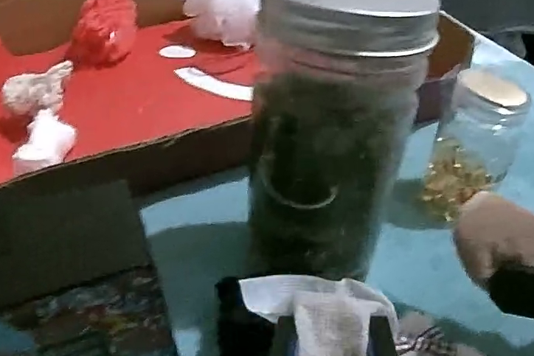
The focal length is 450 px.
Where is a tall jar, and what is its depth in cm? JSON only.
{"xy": [330, 118], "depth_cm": 13.3}
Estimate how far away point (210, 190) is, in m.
0.239
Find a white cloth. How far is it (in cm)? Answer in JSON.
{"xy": [330, 354], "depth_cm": 11.3}
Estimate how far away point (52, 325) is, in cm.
10.9
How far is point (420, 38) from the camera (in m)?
0.122
